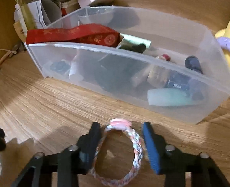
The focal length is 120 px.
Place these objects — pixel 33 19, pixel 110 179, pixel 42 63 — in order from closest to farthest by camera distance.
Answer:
pixel 110 179 → pixel 42 63 → pixel 33 19

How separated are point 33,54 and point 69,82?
0.251 feet

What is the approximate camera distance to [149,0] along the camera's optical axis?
0.23 m

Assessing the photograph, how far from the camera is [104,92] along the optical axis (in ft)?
0.49

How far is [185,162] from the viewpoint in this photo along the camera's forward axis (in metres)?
0.06

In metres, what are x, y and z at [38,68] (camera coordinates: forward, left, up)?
(0.171, 0.132, 0.044)

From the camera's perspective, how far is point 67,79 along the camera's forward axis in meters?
0.17

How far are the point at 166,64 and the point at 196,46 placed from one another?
17.1cm

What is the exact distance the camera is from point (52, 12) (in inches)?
8.74

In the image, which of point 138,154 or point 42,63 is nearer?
point 138,154

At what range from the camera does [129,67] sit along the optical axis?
0.314 feet

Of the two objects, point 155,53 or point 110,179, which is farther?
point 155,53

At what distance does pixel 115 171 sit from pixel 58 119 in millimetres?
94

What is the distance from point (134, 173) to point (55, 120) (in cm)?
11.4

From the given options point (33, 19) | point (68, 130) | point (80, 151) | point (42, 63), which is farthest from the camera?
point (33, 19)

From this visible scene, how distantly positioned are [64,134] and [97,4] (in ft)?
1.01

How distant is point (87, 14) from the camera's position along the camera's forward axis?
0.22 meters

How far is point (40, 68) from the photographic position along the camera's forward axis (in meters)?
0.17

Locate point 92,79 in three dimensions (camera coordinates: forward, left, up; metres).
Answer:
(0.138, 0.026, 0.016)

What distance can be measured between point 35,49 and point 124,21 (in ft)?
0.56

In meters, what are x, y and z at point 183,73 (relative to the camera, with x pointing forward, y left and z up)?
(0.074, -0.049, 0.014)

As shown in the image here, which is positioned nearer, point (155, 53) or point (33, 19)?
point (155, 53)

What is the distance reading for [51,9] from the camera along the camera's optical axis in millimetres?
214
